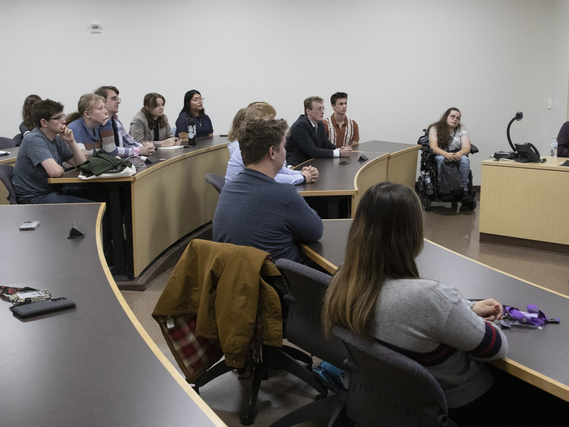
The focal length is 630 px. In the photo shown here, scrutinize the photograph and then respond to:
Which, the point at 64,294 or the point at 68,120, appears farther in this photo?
the point at 68,120

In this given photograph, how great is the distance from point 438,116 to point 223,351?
21.4 feet

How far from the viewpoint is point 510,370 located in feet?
5.34

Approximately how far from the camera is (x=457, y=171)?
6849 mm

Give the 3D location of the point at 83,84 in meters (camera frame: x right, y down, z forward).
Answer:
(-2.55, -1.64, 7.91)

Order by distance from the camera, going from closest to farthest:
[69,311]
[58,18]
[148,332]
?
[69,311]
[148,332]
[58,18]

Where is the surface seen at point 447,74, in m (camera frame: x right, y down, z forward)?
(2.06, -1.77, 8.16)

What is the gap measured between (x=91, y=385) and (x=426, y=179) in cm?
608

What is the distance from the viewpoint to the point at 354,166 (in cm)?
518

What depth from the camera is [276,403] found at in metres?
2.73

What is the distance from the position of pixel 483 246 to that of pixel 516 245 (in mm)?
263

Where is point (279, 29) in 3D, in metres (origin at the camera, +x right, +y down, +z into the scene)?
(-0.07, -2.31, 7.98)

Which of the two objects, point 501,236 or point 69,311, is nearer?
point 69,311

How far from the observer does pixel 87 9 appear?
7756mm

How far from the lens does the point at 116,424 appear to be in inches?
48.2

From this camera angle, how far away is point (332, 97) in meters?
6.60

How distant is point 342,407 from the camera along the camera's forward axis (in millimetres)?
2209

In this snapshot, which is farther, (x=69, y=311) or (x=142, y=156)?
(x=142, y=156)

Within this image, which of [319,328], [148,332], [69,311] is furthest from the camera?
[148,332]

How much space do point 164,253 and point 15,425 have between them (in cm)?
384

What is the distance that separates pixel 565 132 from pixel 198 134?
373 cm

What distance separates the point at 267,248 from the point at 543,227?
3.34m

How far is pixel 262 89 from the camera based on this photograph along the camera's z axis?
8.11m
